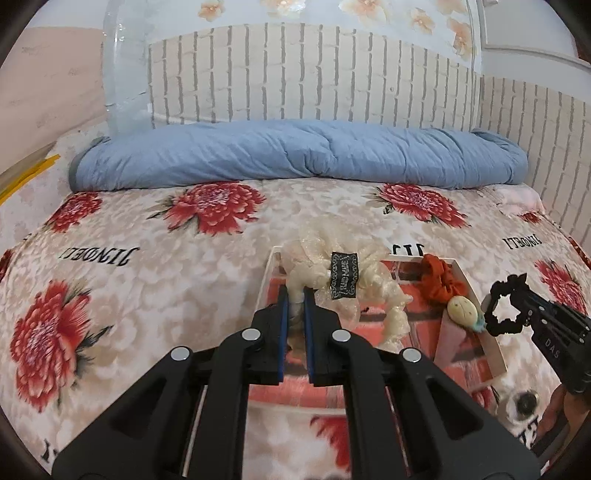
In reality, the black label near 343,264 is 0.6in wide.
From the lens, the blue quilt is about 23.6in away.
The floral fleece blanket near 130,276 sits 12.6in from the camera.
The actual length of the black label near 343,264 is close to 0.9in.
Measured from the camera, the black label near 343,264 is 4.8in away.
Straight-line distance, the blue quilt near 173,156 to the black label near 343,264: 26.6in.
